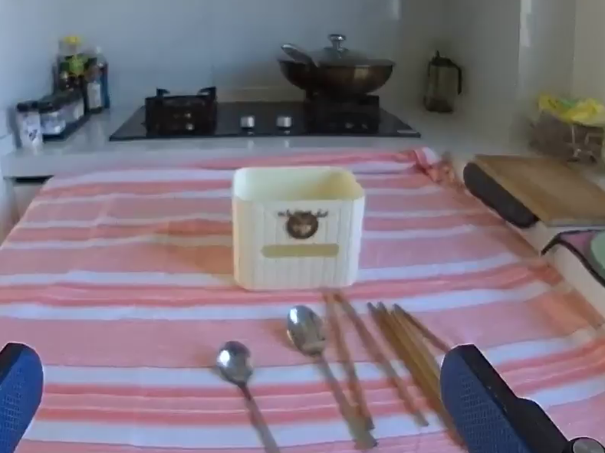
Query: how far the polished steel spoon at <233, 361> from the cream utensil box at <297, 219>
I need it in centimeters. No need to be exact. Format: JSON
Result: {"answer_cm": 19}
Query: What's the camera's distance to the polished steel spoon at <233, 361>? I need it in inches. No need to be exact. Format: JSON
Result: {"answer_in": 18}
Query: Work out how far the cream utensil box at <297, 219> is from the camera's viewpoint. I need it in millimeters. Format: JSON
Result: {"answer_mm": 551}
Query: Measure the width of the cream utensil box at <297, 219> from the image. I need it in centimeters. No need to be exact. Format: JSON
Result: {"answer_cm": 16}
